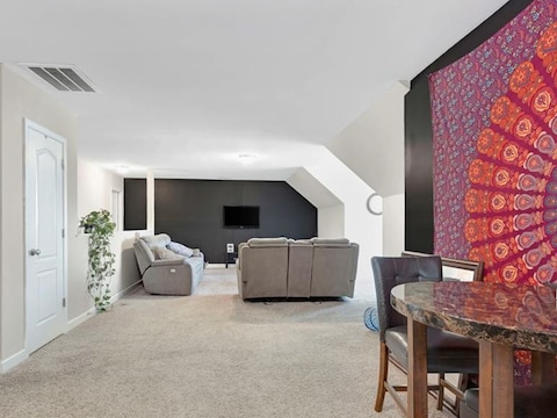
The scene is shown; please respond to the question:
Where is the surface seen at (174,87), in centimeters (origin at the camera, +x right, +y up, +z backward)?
(-90, 104, -315)

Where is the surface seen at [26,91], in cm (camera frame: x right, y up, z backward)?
(-210, 98, -295)

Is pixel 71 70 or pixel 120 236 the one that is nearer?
pixel 71 70

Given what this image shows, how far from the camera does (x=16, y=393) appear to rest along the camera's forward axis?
89.2 inches

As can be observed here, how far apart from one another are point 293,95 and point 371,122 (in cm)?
105

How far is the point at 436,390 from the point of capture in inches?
93.5

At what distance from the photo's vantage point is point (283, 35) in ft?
7.71

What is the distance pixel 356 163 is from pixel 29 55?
387cm

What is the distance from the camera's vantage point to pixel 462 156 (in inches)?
93.4

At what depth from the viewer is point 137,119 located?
4.02 m

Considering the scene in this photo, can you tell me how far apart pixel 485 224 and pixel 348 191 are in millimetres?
5734

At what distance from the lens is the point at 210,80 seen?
3.03 metres

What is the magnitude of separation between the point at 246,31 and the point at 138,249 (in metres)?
4.61

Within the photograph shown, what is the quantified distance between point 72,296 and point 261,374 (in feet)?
7.83

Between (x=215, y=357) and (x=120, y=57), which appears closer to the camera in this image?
(x=120, y=57)

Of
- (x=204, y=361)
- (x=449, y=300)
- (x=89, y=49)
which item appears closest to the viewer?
(x=449, y=300)

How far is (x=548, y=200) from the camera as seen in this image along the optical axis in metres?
1.76

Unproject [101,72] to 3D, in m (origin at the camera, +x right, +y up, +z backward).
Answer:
(-1.38, 1.06, -2.81)

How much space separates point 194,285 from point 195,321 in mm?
1755

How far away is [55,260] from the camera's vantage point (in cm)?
338

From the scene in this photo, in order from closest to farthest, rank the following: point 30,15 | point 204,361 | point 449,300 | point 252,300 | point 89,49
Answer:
point 449,300 → point 30,15 → point 89,49 → point 204,361 → point 252,300

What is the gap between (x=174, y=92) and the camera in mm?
3253

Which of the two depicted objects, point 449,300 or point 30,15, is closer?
point 449,300
